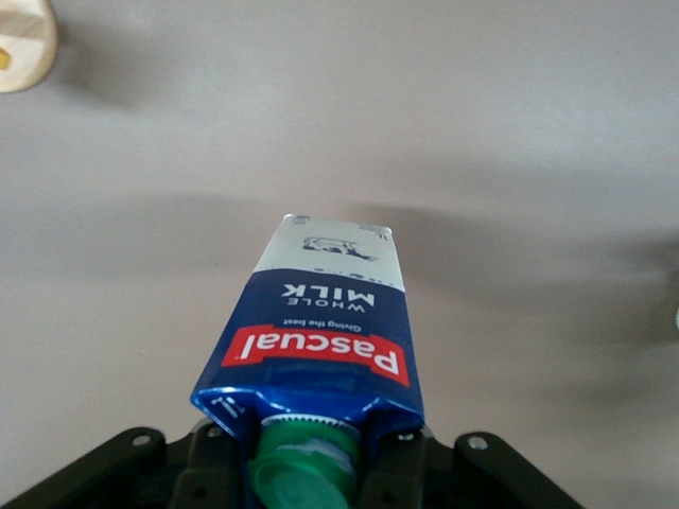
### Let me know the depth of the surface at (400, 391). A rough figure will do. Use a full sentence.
The z-distance from the camera to the surface at (400, 391) is 12 cm.

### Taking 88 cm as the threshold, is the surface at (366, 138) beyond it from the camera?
No

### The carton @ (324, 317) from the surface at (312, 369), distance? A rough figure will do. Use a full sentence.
The segment joining the carton @ (324, 317) and the surface at (312, 369) has a length of 3 cm.

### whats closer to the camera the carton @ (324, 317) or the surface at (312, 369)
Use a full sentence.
Looking at the carton @ (324, 317) and the surface at (312, 369), what sits nearer the lens is the surface at (312, 369).

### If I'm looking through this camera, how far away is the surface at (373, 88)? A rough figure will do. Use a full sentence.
The estimated depth of the surface at (373, 88) from the camera is 43 cm.

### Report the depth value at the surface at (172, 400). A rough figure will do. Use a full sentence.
The surface at (172, 400) appears at a camera distance of 55 cm.

